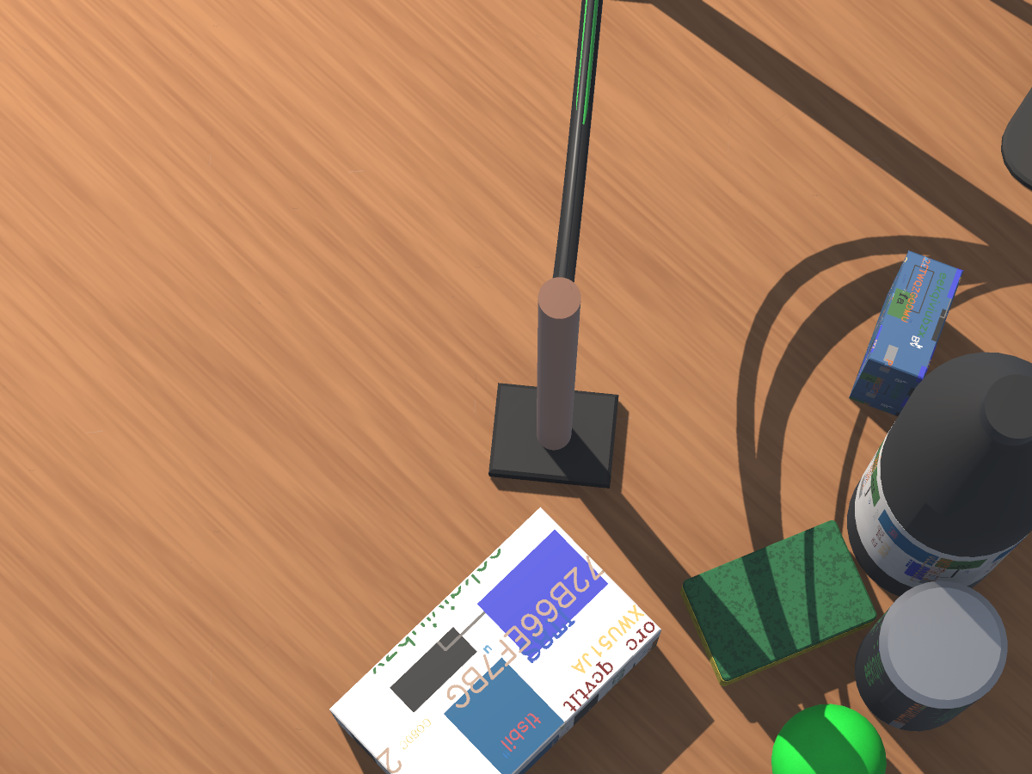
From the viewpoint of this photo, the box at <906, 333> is 5.0 feet away.
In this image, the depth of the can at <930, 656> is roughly 4.8 feet.
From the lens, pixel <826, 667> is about 5.2 feet away.
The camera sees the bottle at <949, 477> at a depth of 4.5 feet.
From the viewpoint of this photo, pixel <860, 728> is 5.0 feet away.
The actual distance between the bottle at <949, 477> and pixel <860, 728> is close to 0.7 feet.
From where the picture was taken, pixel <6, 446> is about 5.3 feet away.
